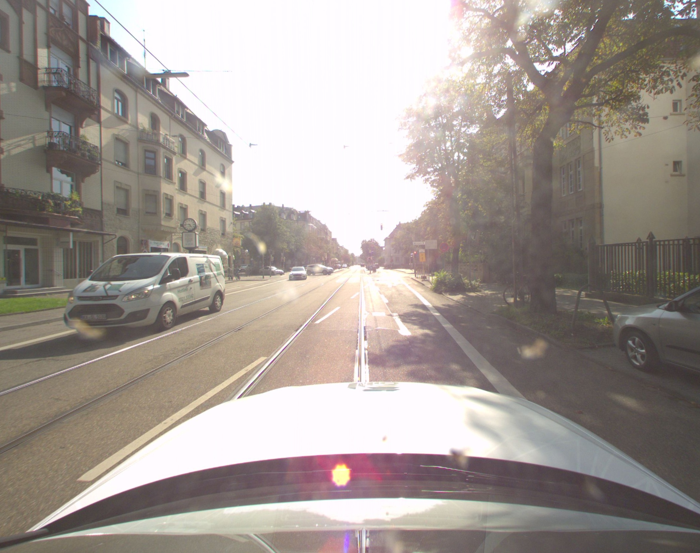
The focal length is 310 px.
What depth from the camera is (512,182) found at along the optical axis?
922 cm

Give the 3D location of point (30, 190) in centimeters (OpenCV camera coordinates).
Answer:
(-1653, -445, 1720)

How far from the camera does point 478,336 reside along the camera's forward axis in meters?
6.77

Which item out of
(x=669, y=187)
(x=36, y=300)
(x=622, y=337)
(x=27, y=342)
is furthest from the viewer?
(x=669, y=187)

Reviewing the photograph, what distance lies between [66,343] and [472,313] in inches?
406

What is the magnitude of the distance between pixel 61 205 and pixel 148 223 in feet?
20.8

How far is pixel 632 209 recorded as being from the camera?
18.5 meters

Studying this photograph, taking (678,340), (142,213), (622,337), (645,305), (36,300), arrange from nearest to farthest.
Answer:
1. (678,340)
2. (645,305)
3. (622,337)
4. (36,300)
5. (142,213)

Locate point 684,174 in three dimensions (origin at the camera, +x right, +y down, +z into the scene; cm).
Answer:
(2118, -637, 1826)

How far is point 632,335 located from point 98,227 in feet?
88.5

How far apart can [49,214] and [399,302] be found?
733 inches

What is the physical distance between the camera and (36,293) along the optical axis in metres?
17.1

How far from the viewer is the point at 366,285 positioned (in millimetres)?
22366

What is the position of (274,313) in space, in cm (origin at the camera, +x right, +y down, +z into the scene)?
(-241, 116, 1038)

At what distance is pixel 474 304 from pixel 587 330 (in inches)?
212

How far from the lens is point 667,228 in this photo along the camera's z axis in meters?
18.5

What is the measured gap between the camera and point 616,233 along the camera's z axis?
18591mm

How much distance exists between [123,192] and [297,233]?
5699 centimetres

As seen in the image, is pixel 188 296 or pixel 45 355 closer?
pixel 45 355

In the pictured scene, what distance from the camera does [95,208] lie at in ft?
69.4

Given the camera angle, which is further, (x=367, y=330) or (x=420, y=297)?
(x=420, y=297)

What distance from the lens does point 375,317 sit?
8924 millimetres

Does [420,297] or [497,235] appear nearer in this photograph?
[420,297]
